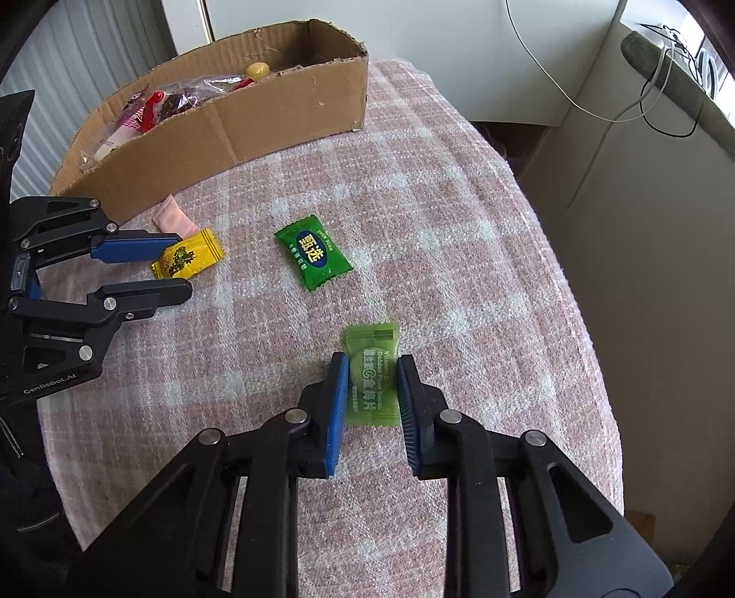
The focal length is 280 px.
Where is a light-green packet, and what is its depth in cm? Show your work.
Pixel: (371, 382)
Opposite edges: (370, 323), (371, 426)
Span in the image = √((371 - 370)² + (426 - 323)²) = 103 px
Actual span ≈ 4.7 cm
Distance from the camera = focal length · actual span / span in the image = 280 · 4.7 / 103 = 12.8 cm
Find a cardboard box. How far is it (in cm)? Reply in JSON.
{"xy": [276, 120], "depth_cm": 15.1}
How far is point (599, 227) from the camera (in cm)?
40.8
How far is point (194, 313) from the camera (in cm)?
13.3
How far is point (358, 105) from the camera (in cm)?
16.8
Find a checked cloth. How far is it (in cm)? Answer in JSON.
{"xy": [460, 221], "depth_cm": 15.7}
